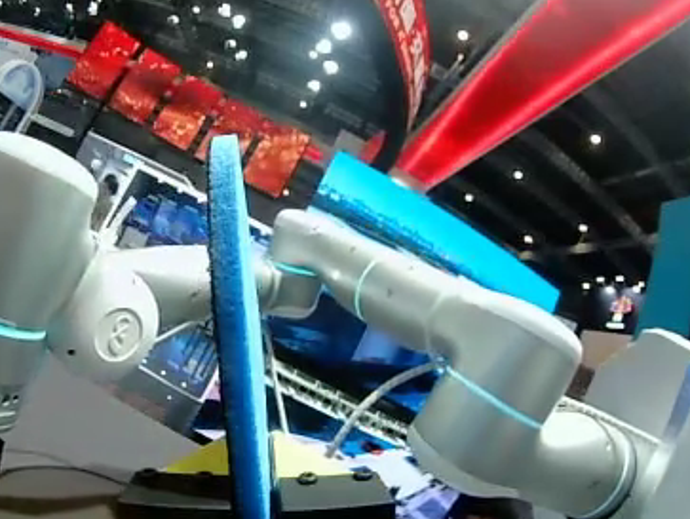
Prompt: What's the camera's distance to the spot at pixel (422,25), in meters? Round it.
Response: 4.27 m or so.

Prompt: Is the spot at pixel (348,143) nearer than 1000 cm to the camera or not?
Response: yep

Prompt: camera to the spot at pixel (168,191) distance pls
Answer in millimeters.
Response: Estimated at 5600 mm.

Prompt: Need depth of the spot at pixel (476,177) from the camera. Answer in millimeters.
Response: Close to 6660 mm.

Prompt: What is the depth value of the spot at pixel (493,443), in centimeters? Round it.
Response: Roughly 31 cm.

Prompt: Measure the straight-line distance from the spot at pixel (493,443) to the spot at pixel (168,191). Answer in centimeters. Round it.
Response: They're about 609 cm apart.

